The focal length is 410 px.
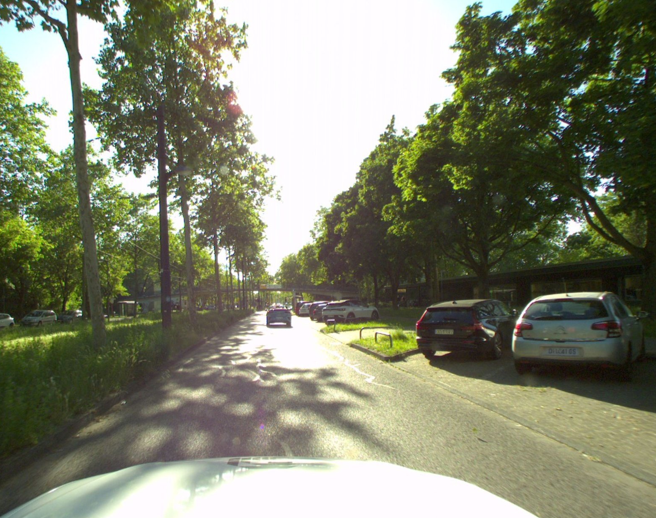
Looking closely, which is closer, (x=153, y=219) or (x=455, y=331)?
(x=455, y=331)

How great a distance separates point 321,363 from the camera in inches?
409

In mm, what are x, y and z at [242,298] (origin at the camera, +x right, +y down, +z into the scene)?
(-12501, 5565, 57190)

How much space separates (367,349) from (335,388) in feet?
17.9

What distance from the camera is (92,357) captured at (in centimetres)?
598

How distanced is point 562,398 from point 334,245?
35.3 m

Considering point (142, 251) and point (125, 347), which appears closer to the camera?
point (125, 347)

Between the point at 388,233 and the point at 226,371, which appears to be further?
the point at 388,233

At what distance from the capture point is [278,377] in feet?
27.0

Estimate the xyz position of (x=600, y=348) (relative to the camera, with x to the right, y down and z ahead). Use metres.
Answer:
(4.44, 1.52, 7.65)

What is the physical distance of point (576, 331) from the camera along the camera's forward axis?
25.7 ft

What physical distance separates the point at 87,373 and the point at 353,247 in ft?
91.8

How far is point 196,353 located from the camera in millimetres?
12123

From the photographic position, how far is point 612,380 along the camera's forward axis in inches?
307

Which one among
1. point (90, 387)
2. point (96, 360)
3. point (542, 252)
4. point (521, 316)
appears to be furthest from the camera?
point (542, 252)

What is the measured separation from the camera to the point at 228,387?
7.17m

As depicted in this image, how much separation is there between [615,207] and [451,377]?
22.7 feet

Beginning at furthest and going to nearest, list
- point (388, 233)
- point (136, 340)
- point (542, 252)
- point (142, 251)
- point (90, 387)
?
point (542, 252)
point (142, 251)
point (388, 233)
point (136, 340)
point (90, 387)

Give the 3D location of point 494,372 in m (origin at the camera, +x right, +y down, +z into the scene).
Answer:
(3.27, 2.28, 8.79)

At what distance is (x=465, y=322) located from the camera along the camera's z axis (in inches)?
404

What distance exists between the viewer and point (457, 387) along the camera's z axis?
24.4 ft

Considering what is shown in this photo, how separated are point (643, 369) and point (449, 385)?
153 inches

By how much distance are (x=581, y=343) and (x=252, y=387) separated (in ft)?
18.6
